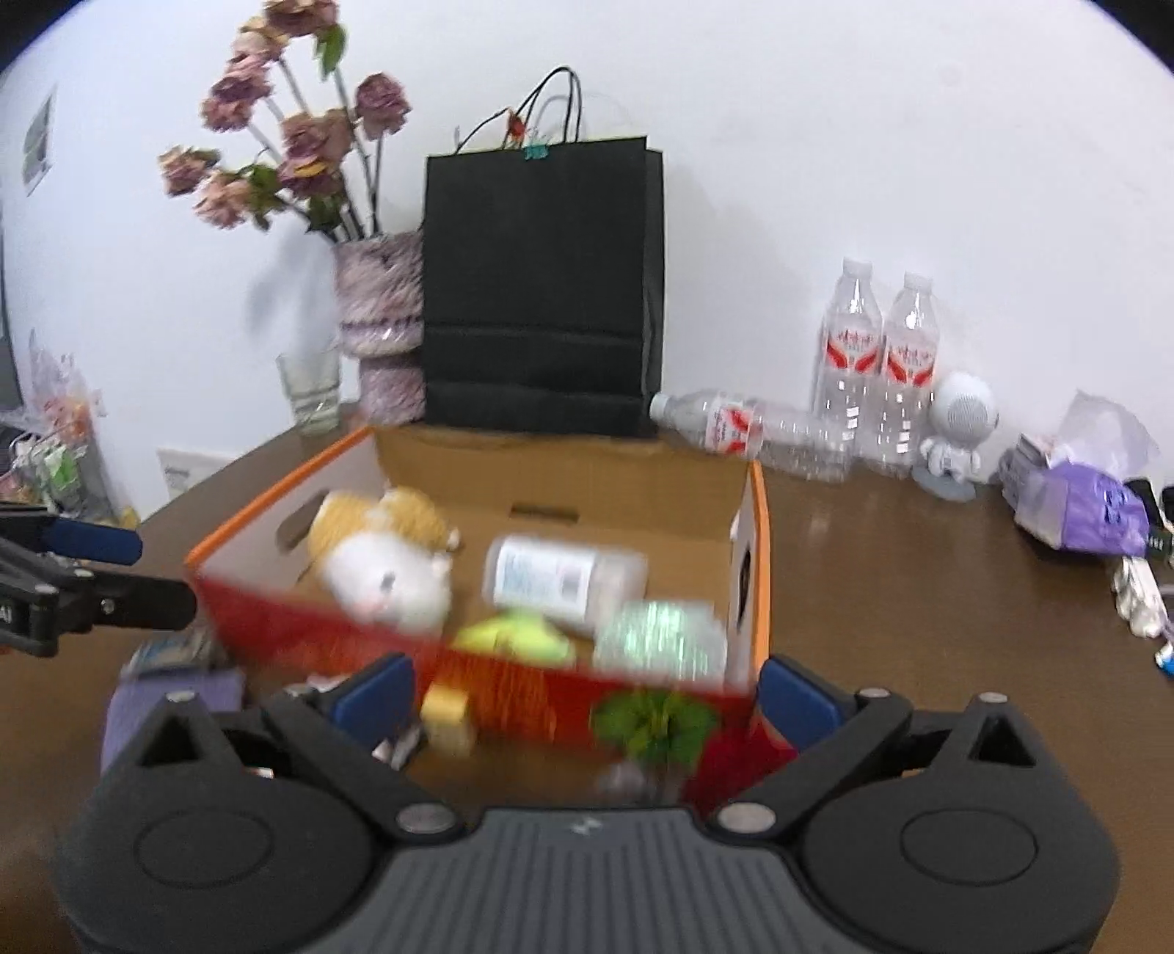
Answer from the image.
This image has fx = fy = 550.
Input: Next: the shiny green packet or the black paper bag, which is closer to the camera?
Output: The shiny green packet.
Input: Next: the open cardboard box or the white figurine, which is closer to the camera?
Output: The open cardboard box.
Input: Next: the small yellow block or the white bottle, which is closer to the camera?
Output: The small yellow block.
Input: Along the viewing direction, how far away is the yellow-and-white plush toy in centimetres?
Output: 30.0 cm.
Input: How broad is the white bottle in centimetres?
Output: 4.6 cm.
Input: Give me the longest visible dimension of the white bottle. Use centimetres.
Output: 9.4 cm.
